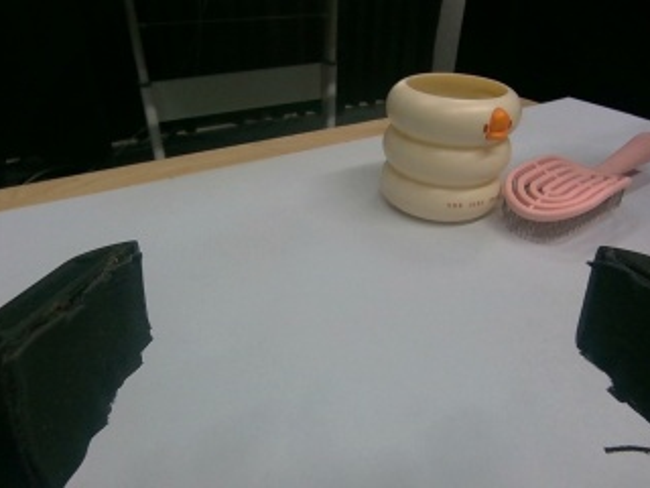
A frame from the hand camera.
[request] How far into the scene is the spot at pixel 35,80, counting from the camera? Report lengths in centimetres. A rough figure will do.
[reply] 151 cm
[request] Which is the far one, the spot at pixel 470,444 or the brush at pixel 567,186?
[reply] the brush at pixel 567,186
[request] Camera distance of the cup at pixel 447,145? Report lengths in centimetres. A rough figure will do.
[reply] 32 cm
[request] What's the distance from my viewpoint to the spot at pixel 305,301? Report lengths in centimetres. A rough figure will do.
[reply] 28 cm
[request] depth from camera for the spot at pixel 328,446
Report lengths in centimetres. A rough figure will do.
[reply] 20 cm
[request] Figure out the depth difference between the spot at pixel 340,291 and the closer spot at pixel 498,436
Report lengths in centimetres. A rough figure will do.
[reply] 8 cm
[request] From this vantage point, how far off is the spot at pixel 326,70? Report lengths in centimetres. A rough figure will do.
[reply] 188 cm
